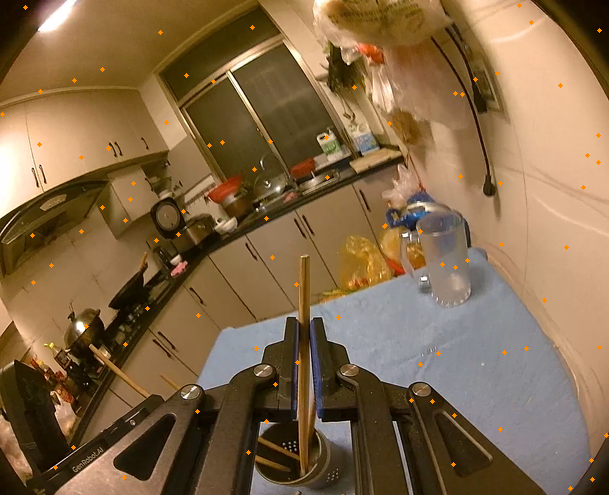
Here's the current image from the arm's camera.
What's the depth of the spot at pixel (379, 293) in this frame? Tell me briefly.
About 475mm.
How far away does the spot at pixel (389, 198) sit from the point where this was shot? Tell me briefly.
Depth: 1088mm.
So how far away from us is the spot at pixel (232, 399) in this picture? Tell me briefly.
Maybe 67mm.
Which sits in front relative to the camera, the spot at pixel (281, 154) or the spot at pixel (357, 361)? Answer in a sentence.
The spot at pixel (357, 361) sits closer.
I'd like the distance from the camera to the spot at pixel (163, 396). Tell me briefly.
860mm, roughly.
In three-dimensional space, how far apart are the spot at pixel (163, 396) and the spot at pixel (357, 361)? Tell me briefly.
~1031mm
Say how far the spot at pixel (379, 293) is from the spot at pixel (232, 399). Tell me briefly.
451mm
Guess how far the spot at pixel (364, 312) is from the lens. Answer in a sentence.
It's 452mm away.
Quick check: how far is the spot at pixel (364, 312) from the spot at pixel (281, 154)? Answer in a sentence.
My estimate is 1703mm.
